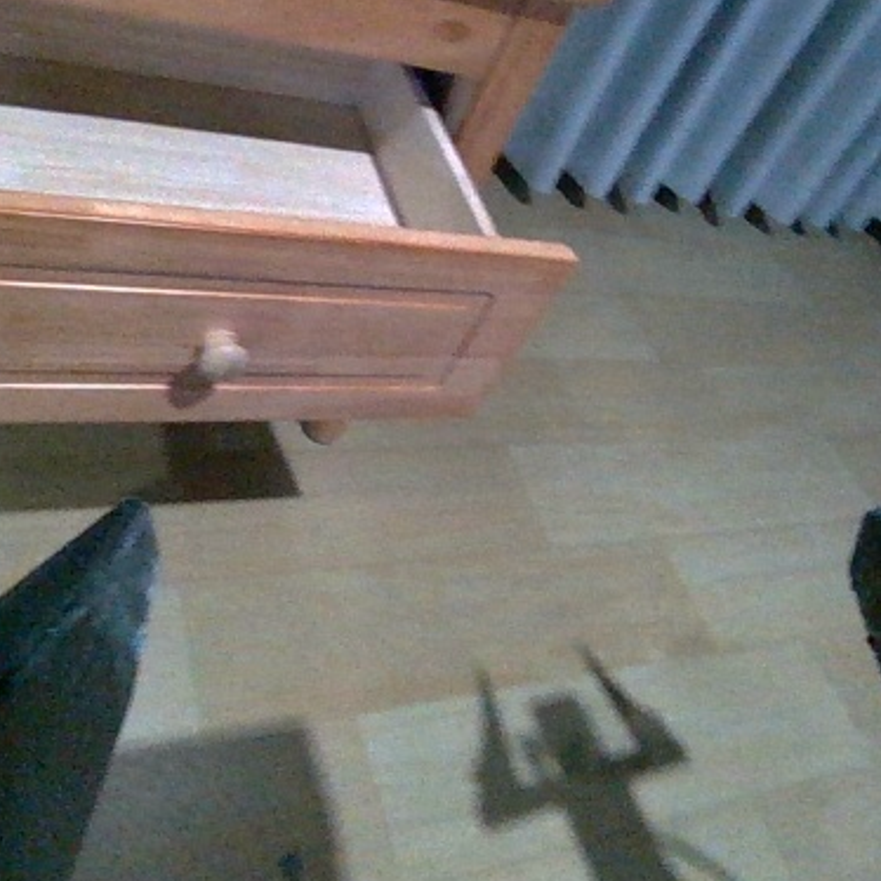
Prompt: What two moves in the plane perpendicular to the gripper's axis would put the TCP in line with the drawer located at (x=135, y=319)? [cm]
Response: left: 14.0 and down: 14.4

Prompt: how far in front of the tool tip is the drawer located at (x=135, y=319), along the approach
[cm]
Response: 31.5

